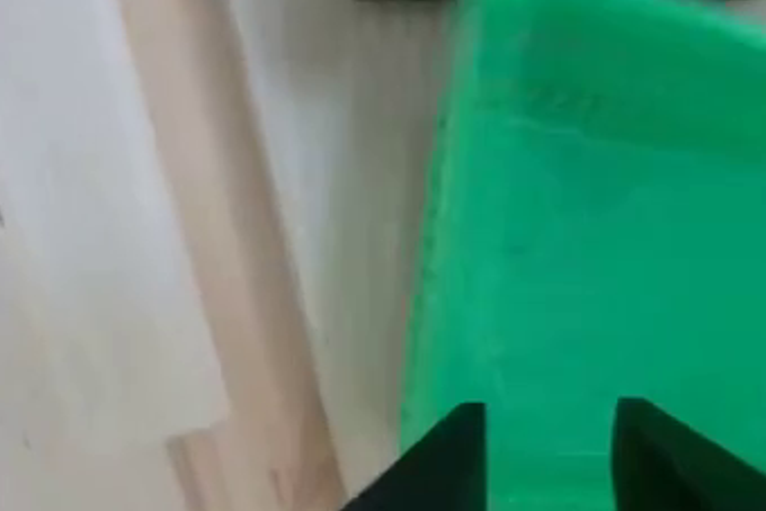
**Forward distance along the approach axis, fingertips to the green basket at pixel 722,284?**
12.7 centimeters

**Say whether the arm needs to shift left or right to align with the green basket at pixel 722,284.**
right

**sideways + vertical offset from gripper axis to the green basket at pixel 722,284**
right by 6.9 centimeters and down by 2.0 centimeters

